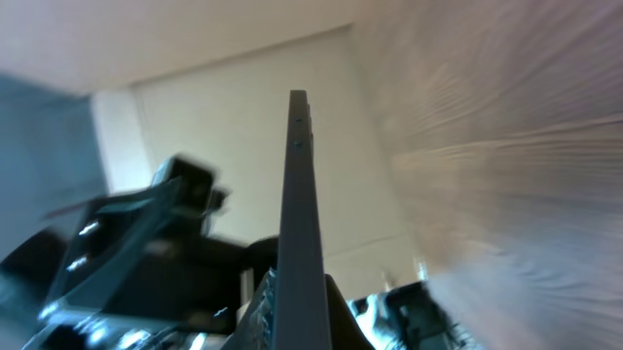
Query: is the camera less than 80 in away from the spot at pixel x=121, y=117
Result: yes
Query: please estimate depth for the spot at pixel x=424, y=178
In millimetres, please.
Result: 659 mm
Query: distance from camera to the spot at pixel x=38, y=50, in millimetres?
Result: 604 mm
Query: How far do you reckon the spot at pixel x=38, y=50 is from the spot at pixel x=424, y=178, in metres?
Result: 0.806 m
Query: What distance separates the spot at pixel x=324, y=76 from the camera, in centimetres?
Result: 88.3 cm
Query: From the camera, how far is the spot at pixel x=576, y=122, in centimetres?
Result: 27.2 cm
